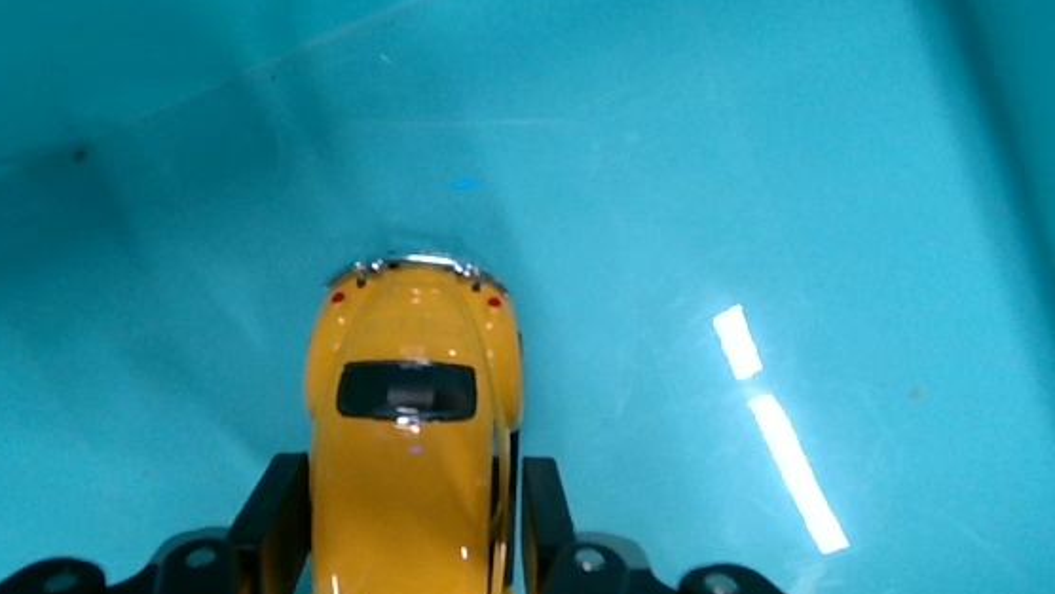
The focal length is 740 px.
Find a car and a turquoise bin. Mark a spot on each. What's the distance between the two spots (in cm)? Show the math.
Car: at (414, 352), depth ≈ 13.7 cm
Turquoise bin: at (701, 52), depth ≈ 16.2 cm
Offset in the image plane ≈ 8.8 cm
Depth offset = 16.2 − 13.7 = 2.5 cm
Distance = √(offset in the image plane² + depth offset²) = √(8.8² + 2.5²) = 9.1 cm
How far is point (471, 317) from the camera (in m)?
0.145
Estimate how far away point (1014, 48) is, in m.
0.152
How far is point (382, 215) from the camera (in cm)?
16.7
